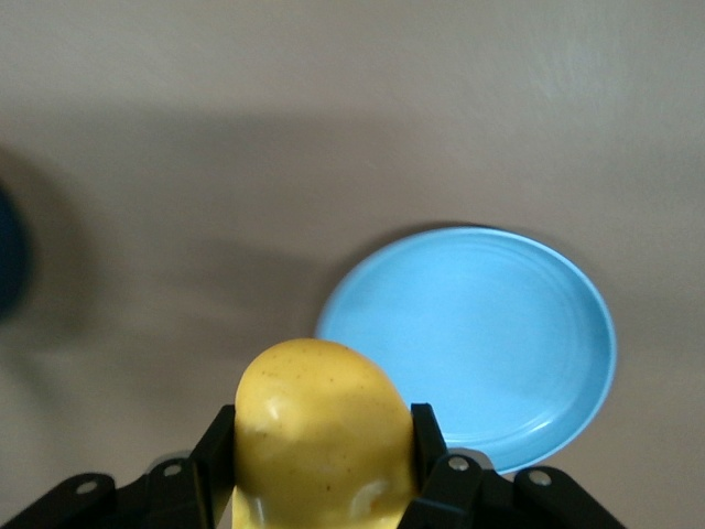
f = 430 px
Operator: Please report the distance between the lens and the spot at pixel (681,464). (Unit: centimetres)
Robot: Close to 32.3 centimetres.
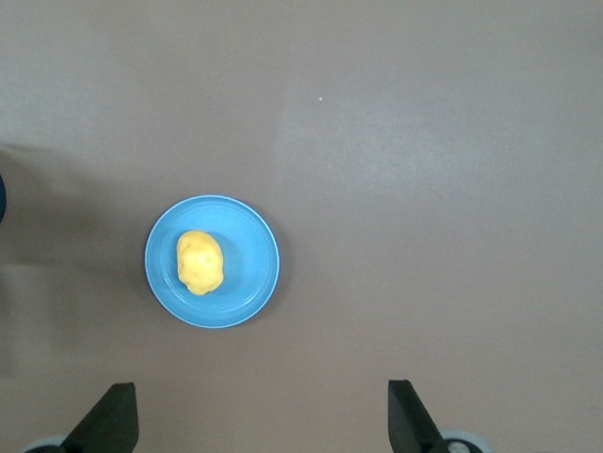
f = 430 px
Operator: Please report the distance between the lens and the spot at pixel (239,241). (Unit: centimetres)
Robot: Close to 62.8 centimetres.
